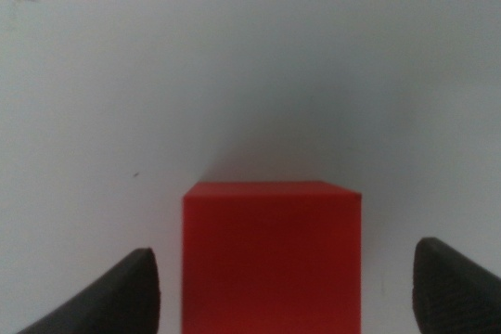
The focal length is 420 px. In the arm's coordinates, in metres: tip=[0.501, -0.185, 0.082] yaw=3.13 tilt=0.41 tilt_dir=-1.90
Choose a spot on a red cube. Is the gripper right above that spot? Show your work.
Red cube: pixel (271, 255)
Spot straight below the gripper: (293, 269)
Offset right in the picture ~ -0.007 m
Offset up in the picture ~ 0.004 m
Picture right, in the arm's axes = (cos(yaw), sin(yaw)) = (cos(3.13), sin(3.13)) = (-1.000, 0.012)
Picture up, in the arm's axes = (-sin(yaw), cos(yaw)) = (-0.012, -1.000)
Move = offset right * picture right + offset up * picture up = -0.007 * (-1.000, 0.012) + 0.004 * (-0.012, -1.000) = (0.007, -0.004) m
Target = tip + move = (0.501, -0.185) + (0.007, -0.004) = (0.508, -0.189) m
Distance to move = sqrt(0.007**2 + (-0.004)**2) = 0.008 m
Lined up (within 0.02 m)? 0.008 < 0.02, so yes
